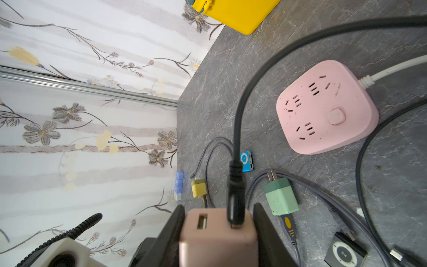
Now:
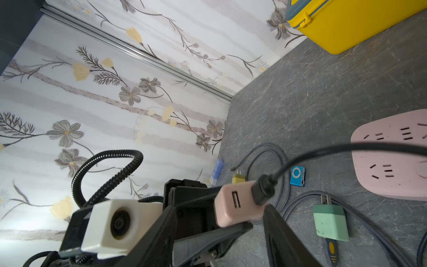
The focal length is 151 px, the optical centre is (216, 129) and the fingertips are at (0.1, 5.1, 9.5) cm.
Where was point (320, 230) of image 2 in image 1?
[274, 210]
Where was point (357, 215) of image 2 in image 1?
[299, 180]
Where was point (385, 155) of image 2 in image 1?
[304, 115]
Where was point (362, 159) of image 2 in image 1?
[289, 125]
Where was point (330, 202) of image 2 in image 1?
[276, 177]
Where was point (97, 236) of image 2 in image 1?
out of view
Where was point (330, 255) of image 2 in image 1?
[288, 231]
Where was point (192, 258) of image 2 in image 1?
out of view
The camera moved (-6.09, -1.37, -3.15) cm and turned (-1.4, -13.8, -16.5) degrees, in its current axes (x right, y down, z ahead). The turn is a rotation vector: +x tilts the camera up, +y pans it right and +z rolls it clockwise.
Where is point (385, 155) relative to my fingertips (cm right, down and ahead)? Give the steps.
Match in image 1: (304, 115)
Lens distortion: small
Without the rotation = (304, 115) rotated by (1.4, 13.8, 16.5) degrees = (363, 145)
Shift in x = 363 − 385 = -22 px
Pixels from centre = 363 − 216 = 147 px
Depth = (focal length × move right − pixels from centre × move ahead) ÷ shift = (151 × (-6.09) − 147 × (-3.15)) ÷ (-22) = (-919.59 − (-463.05)) ÷ (-22) = -456.54 ÷ (-22) = 20.8 cm
Right of the camera ≈ 23.5 cm
Down from the camera ≈ 3.4 cm
From the fingertips = (right, down, depth) − fingertips = (23.5, 3.4, 20.8) − (0.1, 5.1, 9.5) = (23.4, -1.7, 11.3) cm
Between the fingers? no
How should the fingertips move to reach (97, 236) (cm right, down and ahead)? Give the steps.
Match in image 1: out of view, so can't triangulate
Estimated depth ≈ 10.6 cm
Right of the camera ≈ -8.4 cm
Down from the camera ≈ 7.0 cm
From the fingertips = (right, down, depth) − fingertips = (-8.4, 7.0, 10.6) − (0.1, 5.1, 9.5) = (-8.5, 1.9, 1.1) cm
Between the fingers? no
